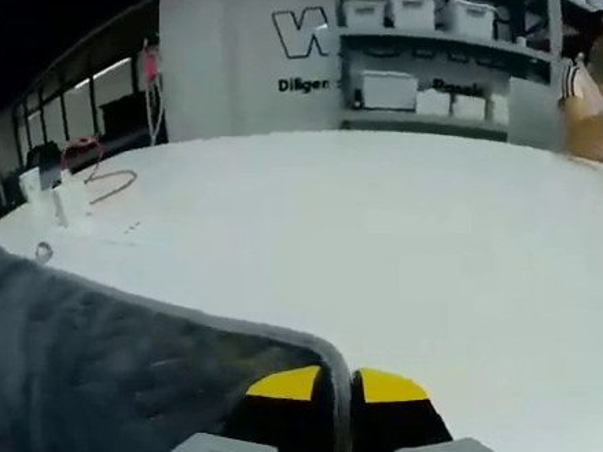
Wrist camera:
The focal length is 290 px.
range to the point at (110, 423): 90 mm.
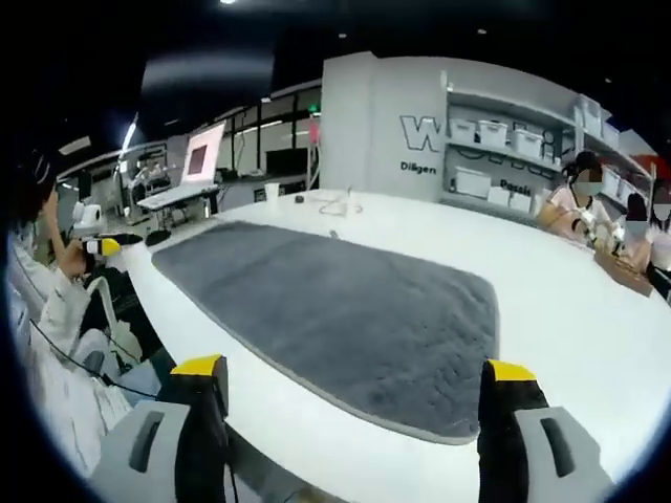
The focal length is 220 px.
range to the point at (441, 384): 181 mm.
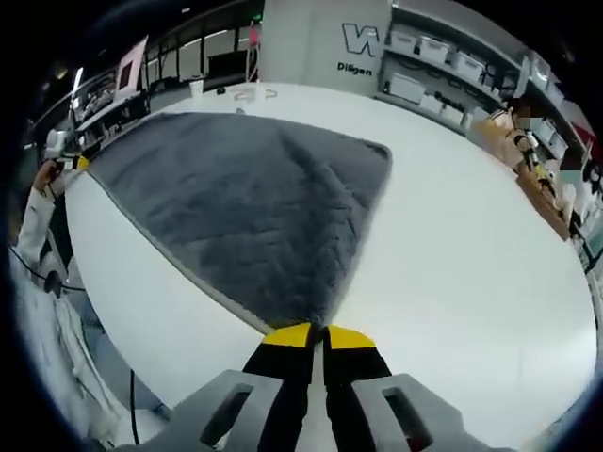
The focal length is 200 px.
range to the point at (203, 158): 251 mm.
